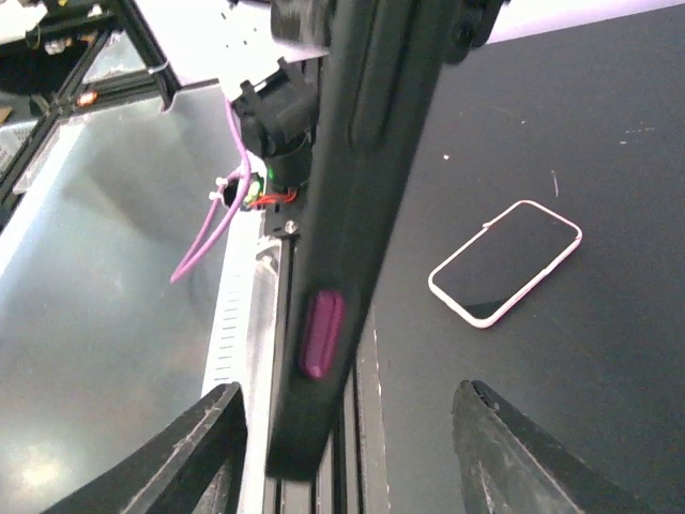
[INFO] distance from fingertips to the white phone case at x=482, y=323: 12.4 inches
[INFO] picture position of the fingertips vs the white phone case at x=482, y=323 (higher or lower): lower
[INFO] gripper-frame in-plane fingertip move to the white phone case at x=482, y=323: 4.9 inches right; 5.9 inches down
